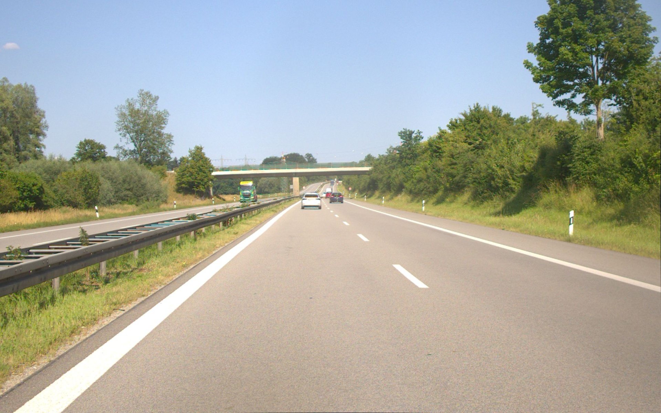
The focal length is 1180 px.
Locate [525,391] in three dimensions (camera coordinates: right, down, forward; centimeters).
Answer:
(151, 143, 903)

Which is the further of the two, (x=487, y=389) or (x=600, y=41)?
(x=600, y=41)

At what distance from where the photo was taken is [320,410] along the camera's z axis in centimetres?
820

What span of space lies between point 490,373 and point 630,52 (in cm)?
4574

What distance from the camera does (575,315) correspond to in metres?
14.6

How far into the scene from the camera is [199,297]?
16614mm

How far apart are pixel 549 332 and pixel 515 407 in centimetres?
443

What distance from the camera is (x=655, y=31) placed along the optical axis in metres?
53.8

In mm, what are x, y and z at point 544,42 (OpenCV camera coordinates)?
(10123, -7443, 55296)

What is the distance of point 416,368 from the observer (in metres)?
10.1

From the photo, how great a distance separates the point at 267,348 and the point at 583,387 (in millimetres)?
3371

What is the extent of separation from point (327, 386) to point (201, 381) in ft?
3.27

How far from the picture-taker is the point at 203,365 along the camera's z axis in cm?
1025

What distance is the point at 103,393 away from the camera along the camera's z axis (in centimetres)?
879

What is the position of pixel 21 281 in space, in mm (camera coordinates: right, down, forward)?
(-3319, 846, 12758)

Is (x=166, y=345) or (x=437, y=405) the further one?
(x=166, y=345)

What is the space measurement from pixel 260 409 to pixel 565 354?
395 cm

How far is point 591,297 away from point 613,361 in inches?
260

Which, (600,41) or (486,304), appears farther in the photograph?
(600,41)

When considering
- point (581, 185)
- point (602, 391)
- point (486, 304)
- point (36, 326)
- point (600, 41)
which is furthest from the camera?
point (581, 185)

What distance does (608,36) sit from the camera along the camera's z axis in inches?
2090

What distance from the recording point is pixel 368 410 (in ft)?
27.0

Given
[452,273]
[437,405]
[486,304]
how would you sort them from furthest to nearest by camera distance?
[452,273]
[486,304]
[437,405]
